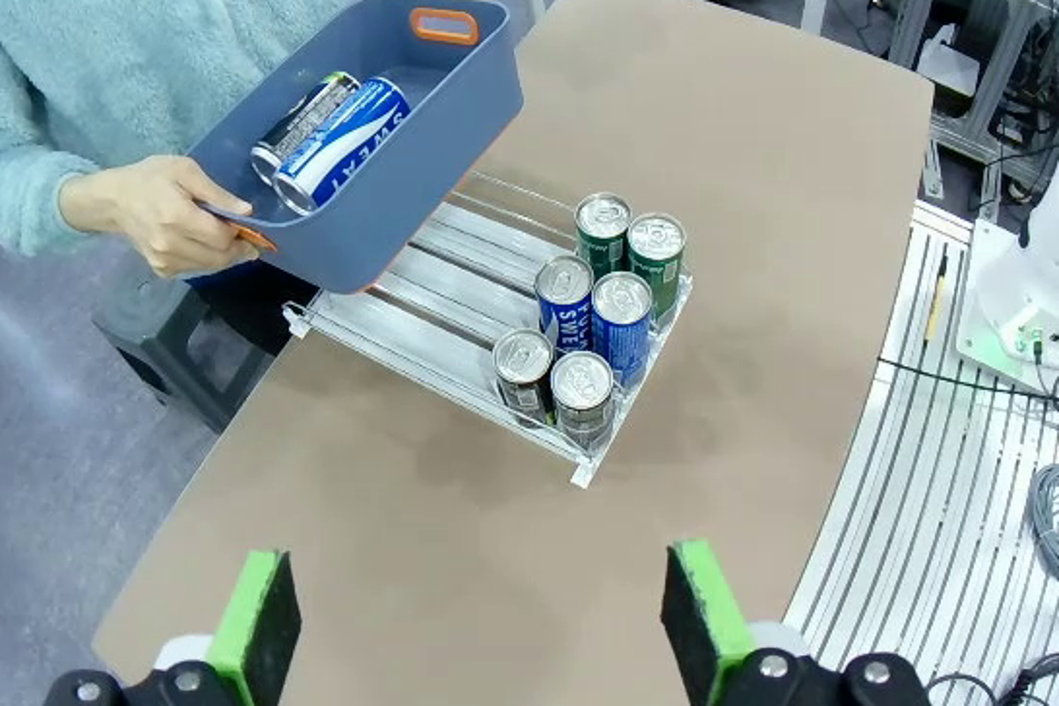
- distance camera to the blue can at pixel (365, 121): 56.7 centimetres
- the dark can at pixel (520, 353) breadth: 4.0 centimetres
- the dark can at pixel (520, 353) or the rack at pixel (454, 291) farther away: the rack
- the rack at pixel (454, 291)–the blue can at pixel (365, 121) distance: 25.3 centimetres
